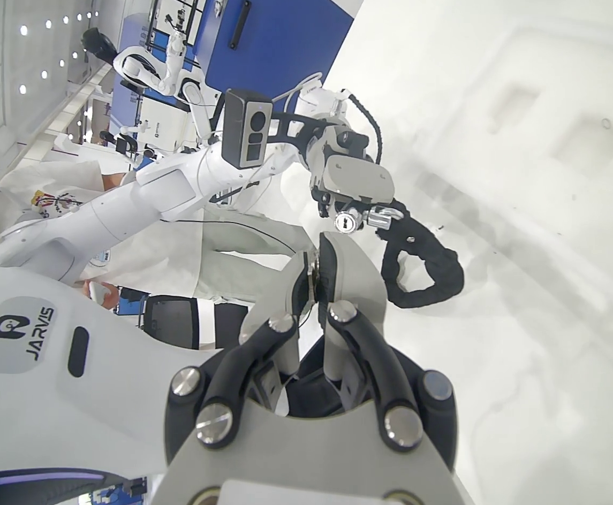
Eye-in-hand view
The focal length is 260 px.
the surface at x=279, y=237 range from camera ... 44.1 in
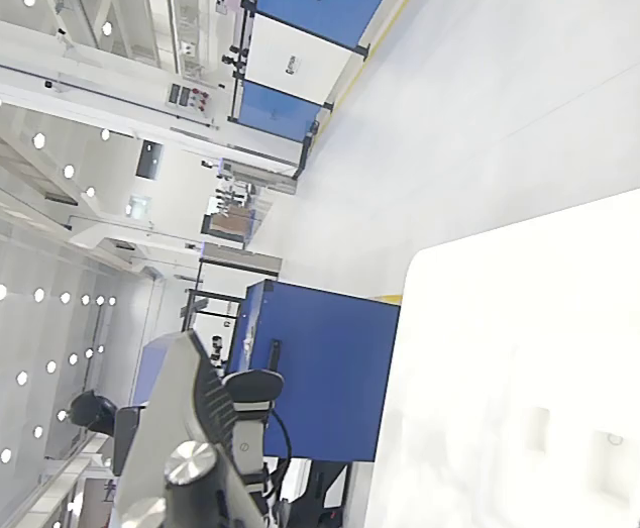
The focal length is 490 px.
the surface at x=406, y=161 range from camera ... 116.8 in
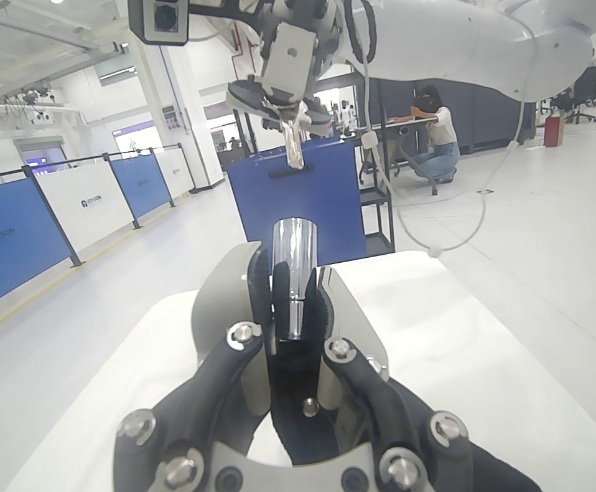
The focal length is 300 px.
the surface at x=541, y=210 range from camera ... 84.2 in
